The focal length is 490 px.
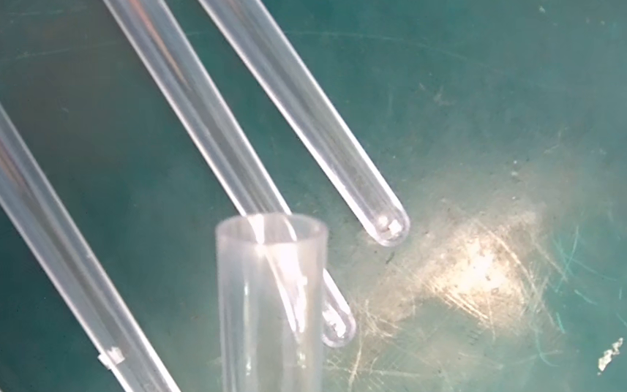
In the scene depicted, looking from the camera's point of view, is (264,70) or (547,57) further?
(547,57)

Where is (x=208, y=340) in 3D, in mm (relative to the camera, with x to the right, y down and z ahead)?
(-37, 47, 164)

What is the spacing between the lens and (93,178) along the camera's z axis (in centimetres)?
15.2

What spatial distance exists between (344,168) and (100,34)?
0.087 m

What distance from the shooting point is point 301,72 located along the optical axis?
0.166m

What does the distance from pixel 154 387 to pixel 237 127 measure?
87 mm

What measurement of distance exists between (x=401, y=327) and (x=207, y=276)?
0.073m

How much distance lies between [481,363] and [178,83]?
14.5cm

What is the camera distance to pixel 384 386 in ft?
0.589

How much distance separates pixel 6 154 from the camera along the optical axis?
0.479 feet

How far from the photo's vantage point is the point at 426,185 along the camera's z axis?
17.8 centimetres

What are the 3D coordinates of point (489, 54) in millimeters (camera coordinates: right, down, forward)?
(60, -45, 180)

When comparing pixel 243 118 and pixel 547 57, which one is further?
pixel 547 57

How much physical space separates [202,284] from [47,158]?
2.43 inches

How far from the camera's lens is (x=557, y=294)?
19.3 centimetres

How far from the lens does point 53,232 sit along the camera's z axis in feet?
0.492

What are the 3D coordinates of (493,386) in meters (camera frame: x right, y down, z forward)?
(0.068, 0.069, 0.190)

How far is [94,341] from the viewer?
0.508 ft

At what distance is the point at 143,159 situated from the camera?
6.12 inches

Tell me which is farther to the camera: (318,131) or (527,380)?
(527,380)
